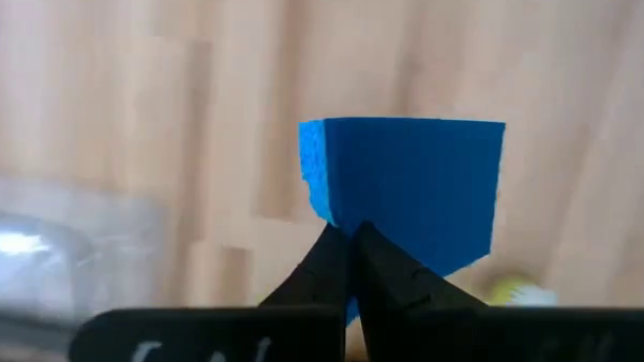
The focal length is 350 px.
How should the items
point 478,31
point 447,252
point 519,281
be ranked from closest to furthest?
1. point 447,252
2. point 478,31
3. point 519,281

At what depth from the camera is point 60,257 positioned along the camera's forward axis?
0.968 feet

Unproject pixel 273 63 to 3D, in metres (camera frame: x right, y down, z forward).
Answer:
(-0.035, -0.084, 0.248)

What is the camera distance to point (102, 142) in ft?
0.888

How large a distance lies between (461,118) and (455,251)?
0.149m

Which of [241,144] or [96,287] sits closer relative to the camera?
[241,144]

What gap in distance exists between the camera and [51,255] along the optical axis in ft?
0.969

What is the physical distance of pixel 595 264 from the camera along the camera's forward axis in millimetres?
262

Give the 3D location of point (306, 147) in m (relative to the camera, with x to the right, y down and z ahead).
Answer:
(-0.005, -0.011, 0.111)

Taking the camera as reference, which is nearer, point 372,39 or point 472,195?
point 472,195

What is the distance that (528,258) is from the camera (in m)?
0.265

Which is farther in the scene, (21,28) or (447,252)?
(21,28)

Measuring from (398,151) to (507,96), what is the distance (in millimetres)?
176

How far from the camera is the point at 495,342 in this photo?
0.115 feet

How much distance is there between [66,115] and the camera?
0.880 feet

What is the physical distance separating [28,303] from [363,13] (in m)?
0.376

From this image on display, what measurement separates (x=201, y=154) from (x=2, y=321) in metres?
0.250

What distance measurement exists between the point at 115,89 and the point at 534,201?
32.5 cm

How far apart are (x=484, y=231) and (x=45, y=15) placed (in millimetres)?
326

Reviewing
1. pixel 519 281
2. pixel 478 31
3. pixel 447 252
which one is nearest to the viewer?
pixel 447 252

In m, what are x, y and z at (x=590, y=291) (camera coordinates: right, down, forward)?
(0.208, 0.086, 0.267)

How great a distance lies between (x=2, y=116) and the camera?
0.272 m

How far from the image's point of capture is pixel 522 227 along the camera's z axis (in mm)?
260
